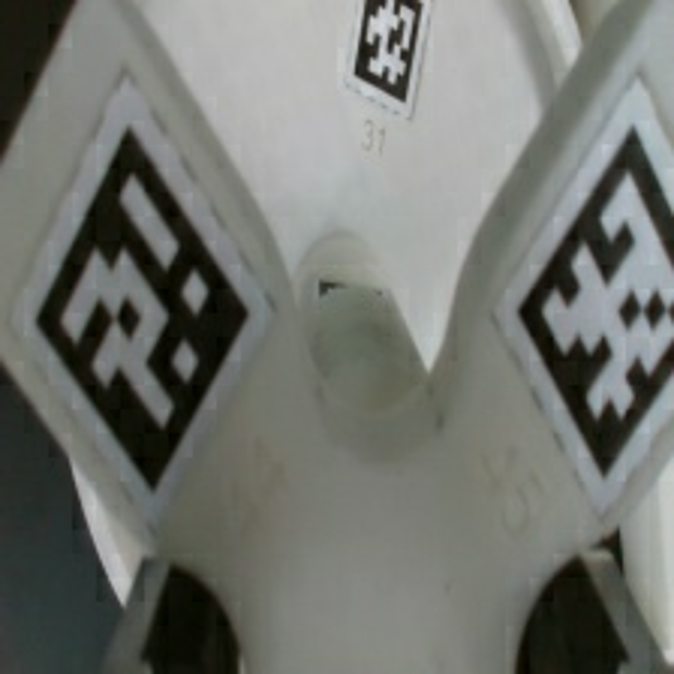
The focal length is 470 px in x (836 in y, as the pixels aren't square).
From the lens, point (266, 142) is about 17 centimetres away.
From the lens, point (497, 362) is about 6 centimetres away.
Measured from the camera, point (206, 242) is 6 centimetres away.
